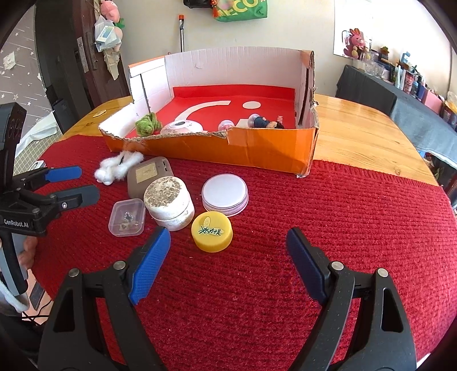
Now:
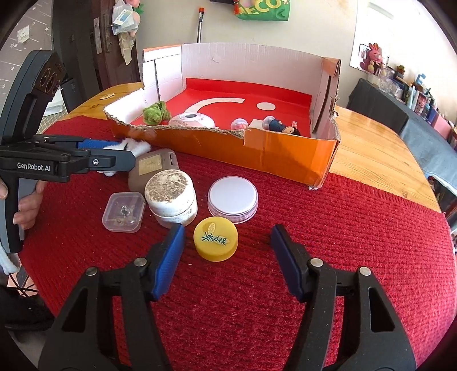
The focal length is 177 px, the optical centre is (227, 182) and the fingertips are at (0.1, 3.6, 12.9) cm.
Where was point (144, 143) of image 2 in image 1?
[137, 154]
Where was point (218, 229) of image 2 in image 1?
[212, 222]
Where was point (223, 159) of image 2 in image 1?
[213, 159]
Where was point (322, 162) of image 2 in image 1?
[304, 150]
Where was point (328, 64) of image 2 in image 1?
[305, 56]
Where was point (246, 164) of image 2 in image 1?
[234, 162]
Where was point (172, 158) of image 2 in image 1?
[166, 165]
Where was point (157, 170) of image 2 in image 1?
[153, 177]
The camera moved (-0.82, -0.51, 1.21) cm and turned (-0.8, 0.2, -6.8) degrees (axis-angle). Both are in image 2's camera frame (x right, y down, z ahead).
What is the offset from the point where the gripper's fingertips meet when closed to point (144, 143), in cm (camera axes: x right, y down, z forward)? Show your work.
Match in image 1: (137, 154)
Lens distortion: too large to triangulate
Depth ≈ 17.8 cm
Right of the camera ≈ -9.2 cm
Down from the camera ≈ -4.3 cm
Offset = (right, down, depth) - fingertips = (-9.2, -4.3, 17.8) - (0.1, 3.6, 12.9) = (-9.3, -7.9, 4.9) cm
If I closed now, would that point be between the fingertips? no
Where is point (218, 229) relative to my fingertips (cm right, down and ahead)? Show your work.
Match in image 1: (212, 222)
Lens distortion: small
With the camera's turn undone = (212, 222) rotated by (0.8, -0.2, 6.8) degrees = (207, 217)
Disparity in y = 217 - 229 = -12 px
Pixels from centre = 217 - 182 = 35 px
Depth = (focal length * move down - pixels from centre * move ahead) / disparity = (177 * (-0.51) - 35 * 1.21) / (-12) = (-90.27 - 42.35) / (-12) = -132.62 / (-12) = 11.1 cm
Right of the camera = (x - centre x) * depth / focal length = (218 - 227) * 11.1 / 177 = -0.6 cm
Down from the camera = (y - centre y) * depth / focal length = (229 - 182) * 11.1 / 177 = 2.9 cm
Offset = (right, down, depth) - fingertips = (-0.6, 2.9, 11.1) - (0.1, 3.6, 12.9) = (-0.7, -0.7, -1.8) cm
If I closed now, would that point be between the fingertips? maybe
